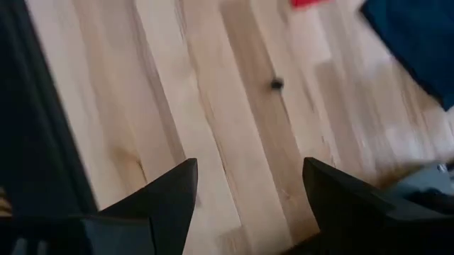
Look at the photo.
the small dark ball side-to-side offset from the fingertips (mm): right by 44
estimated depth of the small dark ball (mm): 279
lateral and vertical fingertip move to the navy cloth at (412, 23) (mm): right by 262, up by 83
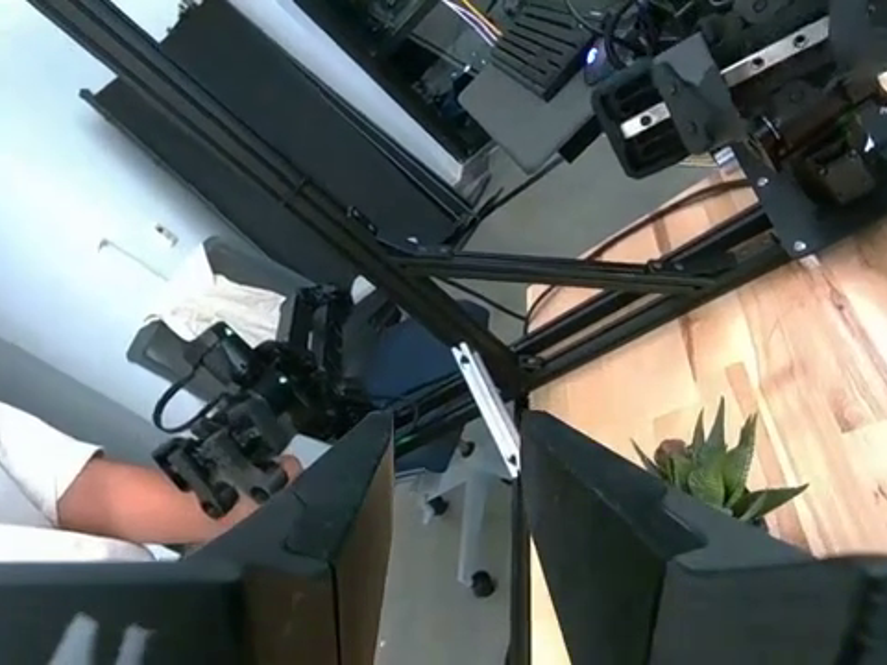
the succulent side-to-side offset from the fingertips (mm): right by 167
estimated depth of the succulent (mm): 362
